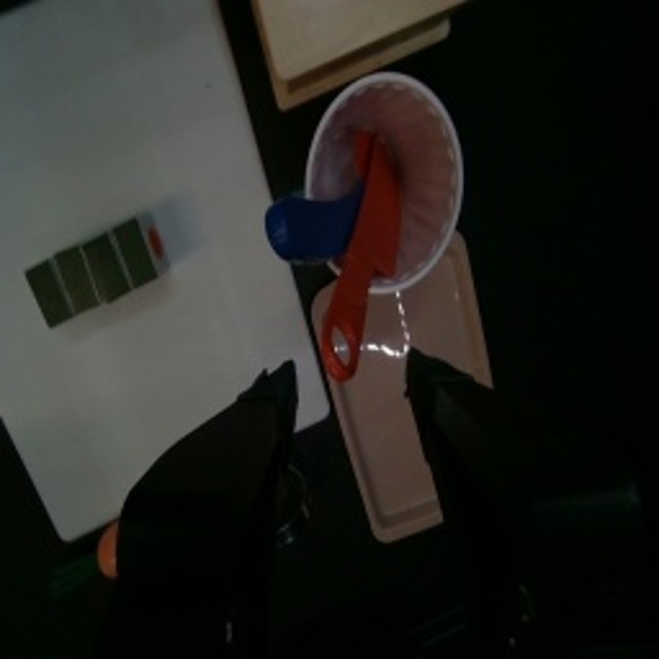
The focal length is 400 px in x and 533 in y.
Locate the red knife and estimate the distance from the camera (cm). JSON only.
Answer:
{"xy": [361, 245], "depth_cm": 23.4}

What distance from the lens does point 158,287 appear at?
0.33 metres

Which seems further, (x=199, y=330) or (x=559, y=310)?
(x=559, y=310)

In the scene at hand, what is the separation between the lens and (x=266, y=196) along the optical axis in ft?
1.08

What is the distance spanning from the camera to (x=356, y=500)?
0.40 m

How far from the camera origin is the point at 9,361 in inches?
12.83

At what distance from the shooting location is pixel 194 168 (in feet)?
1.04

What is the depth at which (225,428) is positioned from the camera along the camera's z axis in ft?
0.31

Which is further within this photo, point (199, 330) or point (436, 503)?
point (436, 503)

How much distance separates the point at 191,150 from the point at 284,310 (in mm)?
120

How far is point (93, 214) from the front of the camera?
31.2 cm

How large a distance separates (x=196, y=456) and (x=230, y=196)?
0.27m

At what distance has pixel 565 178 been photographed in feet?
1.18

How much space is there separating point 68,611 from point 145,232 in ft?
0.95

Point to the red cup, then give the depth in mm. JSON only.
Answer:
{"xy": [438, 155], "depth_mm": 257}

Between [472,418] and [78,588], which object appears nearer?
[472,418]

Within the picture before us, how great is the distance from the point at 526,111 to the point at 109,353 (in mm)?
387

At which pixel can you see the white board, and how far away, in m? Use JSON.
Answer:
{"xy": [153, 104], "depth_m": 0.303}

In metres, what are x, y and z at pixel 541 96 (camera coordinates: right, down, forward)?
(0.180, -0.150, 0.342)

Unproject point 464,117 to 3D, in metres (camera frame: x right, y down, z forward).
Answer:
(0.111, -0.134, 0.336)
